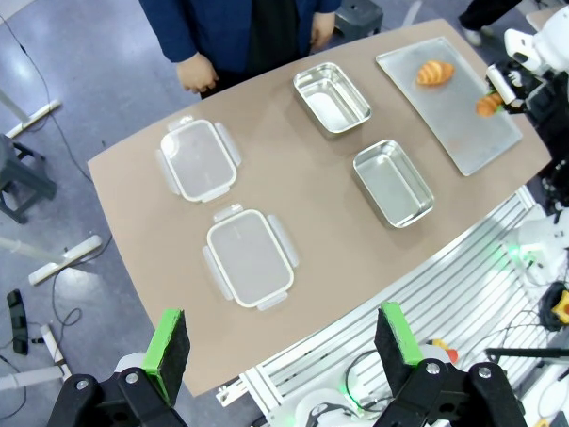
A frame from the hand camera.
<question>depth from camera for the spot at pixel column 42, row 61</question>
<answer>72.9 in or so.</answer>
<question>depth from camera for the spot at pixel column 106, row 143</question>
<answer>68.0 in or so.</answer>
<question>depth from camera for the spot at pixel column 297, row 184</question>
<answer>29.6 in or so.</answer>
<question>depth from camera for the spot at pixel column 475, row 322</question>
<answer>32.4 in or so.</answer>
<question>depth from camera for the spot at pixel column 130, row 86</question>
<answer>72.0 in or so.</answer>
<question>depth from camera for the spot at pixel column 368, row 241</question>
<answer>28.5 in or so.</answer>
